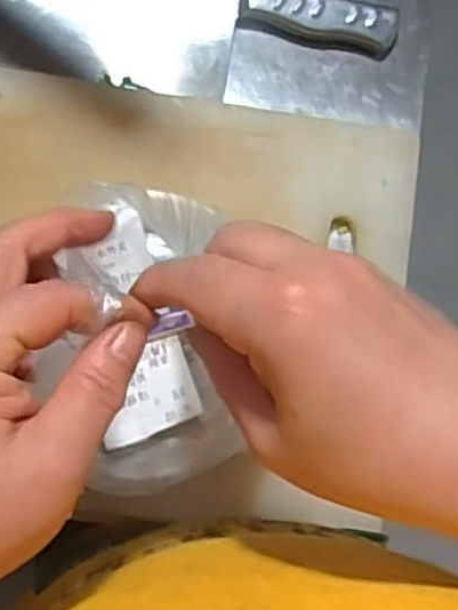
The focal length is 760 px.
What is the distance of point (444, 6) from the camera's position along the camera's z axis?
136.9cm

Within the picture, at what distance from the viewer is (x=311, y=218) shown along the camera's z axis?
20.38 inches

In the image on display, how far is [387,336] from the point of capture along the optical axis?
0.741ft

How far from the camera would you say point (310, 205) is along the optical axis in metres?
0.52

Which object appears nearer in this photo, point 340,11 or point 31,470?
point 31,470

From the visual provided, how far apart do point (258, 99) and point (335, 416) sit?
1.193 feet

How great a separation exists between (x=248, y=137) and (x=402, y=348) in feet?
1.06

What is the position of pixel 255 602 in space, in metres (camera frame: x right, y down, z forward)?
(0.008, 0.095, 0.243)

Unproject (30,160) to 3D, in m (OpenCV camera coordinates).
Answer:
(-0.133, -0.097, 0.501)

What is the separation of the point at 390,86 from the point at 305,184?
0.341 ft

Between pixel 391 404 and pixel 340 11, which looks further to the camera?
pixel 340 11

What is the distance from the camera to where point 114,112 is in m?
0.50

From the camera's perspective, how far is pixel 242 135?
519 mm

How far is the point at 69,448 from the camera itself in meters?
0.23

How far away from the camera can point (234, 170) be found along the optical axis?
51.5 cm

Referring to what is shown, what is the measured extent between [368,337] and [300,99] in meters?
0.36

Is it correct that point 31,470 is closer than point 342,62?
Yes

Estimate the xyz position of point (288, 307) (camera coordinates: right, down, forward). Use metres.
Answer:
(0.017, 0.001, 0.221)

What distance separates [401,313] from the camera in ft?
0.77

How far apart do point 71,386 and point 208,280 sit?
57 mm

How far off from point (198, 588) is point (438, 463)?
9.6cm
